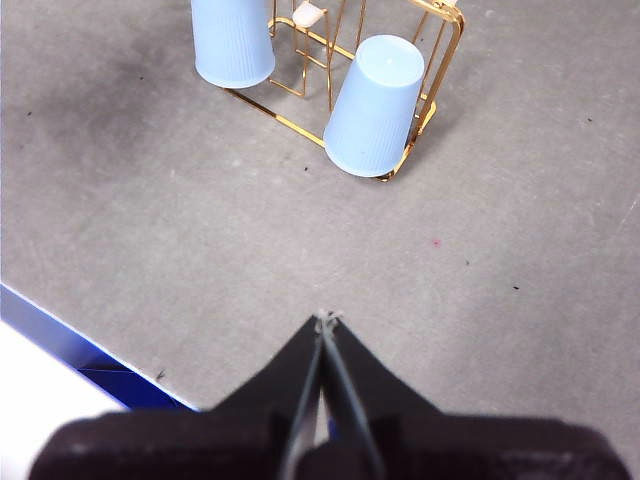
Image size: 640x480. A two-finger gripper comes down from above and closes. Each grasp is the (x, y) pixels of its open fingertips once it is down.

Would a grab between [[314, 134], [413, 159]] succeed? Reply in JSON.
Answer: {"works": false, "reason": "misses"}

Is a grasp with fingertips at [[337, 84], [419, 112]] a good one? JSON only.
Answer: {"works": true}

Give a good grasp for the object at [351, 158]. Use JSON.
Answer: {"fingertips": [[332, 83], [426, 111]]}

